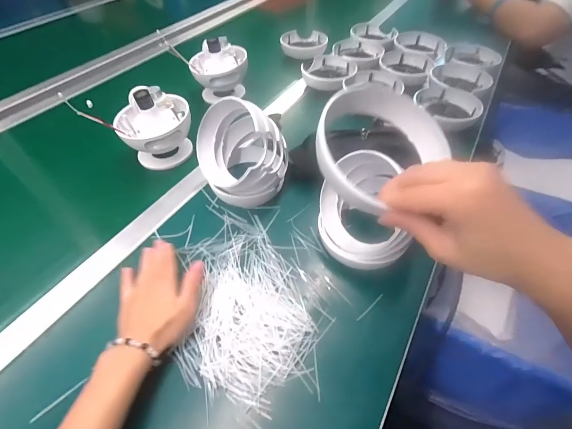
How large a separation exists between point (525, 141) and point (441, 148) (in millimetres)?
923

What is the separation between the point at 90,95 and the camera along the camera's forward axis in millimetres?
760

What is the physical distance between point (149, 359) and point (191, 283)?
82 mm

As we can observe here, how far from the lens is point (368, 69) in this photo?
674 mm

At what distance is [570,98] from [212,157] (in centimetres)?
111.6

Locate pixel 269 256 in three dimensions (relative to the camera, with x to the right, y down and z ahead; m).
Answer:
(-0.022, 0.055, 0.405)

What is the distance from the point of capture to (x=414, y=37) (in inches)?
31.03

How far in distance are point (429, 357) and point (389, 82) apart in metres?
0.537

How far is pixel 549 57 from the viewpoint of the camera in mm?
902

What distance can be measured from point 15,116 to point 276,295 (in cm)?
69.3

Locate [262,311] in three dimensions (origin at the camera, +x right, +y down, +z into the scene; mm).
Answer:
(-27, 109, 349)

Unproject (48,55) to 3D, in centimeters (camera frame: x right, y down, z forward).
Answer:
(-101.9, -68.2, 133.0)

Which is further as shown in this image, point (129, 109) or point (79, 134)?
point (79, 134)

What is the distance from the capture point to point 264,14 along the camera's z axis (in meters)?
1.182

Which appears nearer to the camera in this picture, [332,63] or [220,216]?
[220,216]

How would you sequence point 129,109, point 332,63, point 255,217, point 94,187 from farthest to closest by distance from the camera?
point 94,187, point 332,63, point 129,109, point 255,217

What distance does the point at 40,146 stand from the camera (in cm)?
70.9

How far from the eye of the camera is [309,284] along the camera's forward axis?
37.8 cm

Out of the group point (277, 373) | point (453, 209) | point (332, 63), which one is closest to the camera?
point (453, 209)

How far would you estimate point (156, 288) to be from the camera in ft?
1.139

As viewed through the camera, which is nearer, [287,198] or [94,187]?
[287,198]

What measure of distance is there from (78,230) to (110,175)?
0.582 feet

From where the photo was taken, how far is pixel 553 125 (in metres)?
0.896
